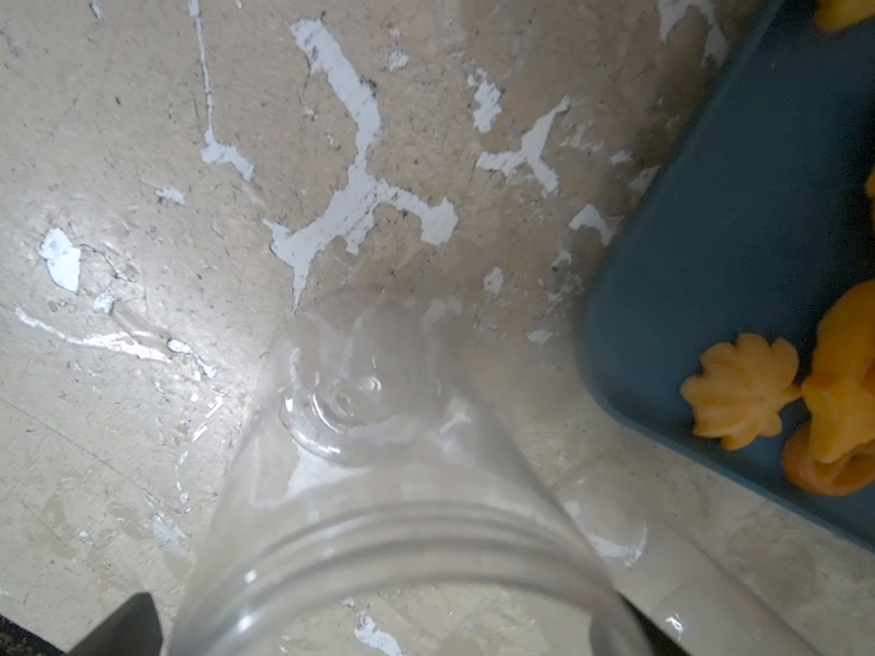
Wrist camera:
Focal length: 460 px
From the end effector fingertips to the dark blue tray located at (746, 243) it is 6.6 inches.
